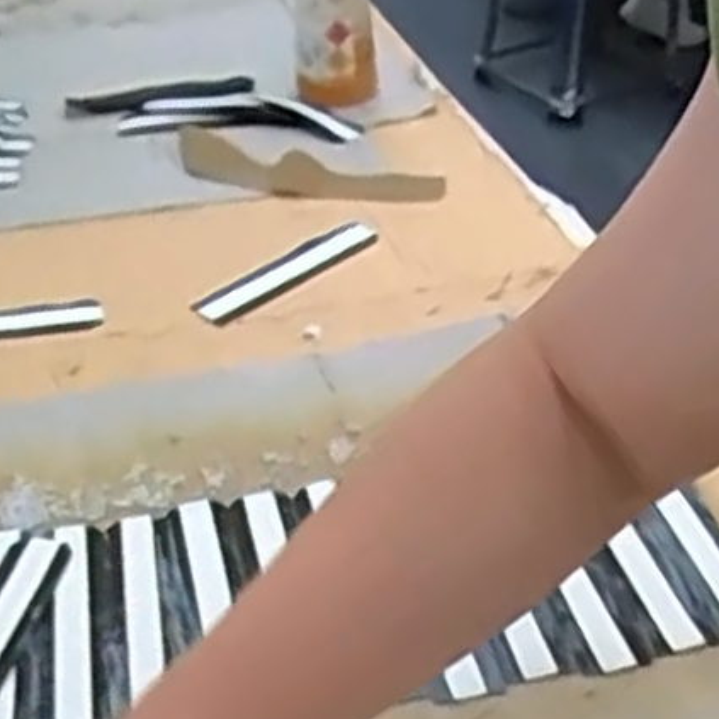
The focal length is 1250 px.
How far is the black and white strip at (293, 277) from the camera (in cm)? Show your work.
Edges: (201, 319), (370, 227)
Actual size ≈ 12.1 cm
Size in pixels = √((370 − 201)² + (319 − 227)²) = 192 px
Depth = focal length × actual size ÷ size in pixels = 1250 × 12.1 ÷ 192 = 78.8 cm
